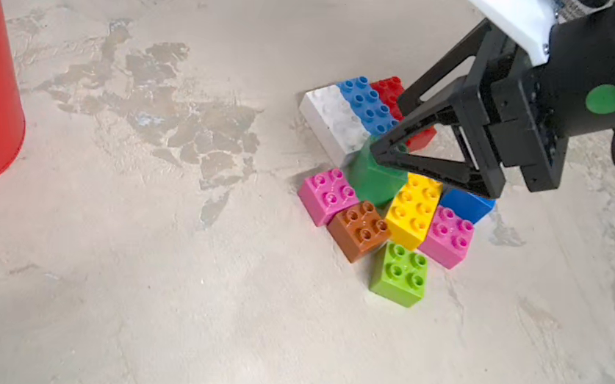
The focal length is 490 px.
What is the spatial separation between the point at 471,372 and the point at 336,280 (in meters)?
0.110

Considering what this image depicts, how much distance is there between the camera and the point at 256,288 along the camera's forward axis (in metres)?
0.334

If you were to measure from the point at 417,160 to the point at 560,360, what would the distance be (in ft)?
0.591

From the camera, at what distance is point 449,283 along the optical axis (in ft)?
1.293

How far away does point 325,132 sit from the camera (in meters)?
0.420

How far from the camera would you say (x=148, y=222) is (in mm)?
333

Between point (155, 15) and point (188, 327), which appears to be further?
point (155, 15)

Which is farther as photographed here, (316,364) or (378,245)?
(378,245)

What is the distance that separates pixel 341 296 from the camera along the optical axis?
0.354 metres

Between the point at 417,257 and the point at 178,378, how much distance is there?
186 millimetres

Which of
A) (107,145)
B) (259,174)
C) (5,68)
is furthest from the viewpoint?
(259,174)

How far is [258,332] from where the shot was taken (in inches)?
12.54

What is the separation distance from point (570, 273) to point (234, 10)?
36.8 cm

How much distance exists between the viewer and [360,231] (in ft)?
1.197

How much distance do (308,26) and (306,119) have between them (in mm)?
116

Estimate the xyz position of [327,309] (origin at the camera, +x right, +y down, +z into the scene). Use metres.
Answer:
(0.011, 0.077, 0.345)

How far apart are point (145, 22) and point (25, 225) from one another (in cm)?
21.4

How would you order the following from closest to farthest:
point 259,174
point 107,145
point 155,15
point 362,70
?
1. point 107,145
2. point 259,174
3. point 155,15
4. point 362,70

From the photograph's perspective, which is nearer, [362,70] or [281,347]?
[281,347]

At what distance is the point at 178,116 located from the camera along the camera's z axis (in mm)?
391

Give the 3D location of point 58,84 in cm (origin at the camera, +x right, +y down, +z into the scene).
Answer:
(-19.9, -8.0, 37.0)

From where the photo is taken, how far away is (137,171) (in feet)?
1.154

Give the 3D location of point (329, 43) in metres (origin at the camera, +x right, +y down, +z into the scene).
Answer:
(0.017, -0.135, 0.496)
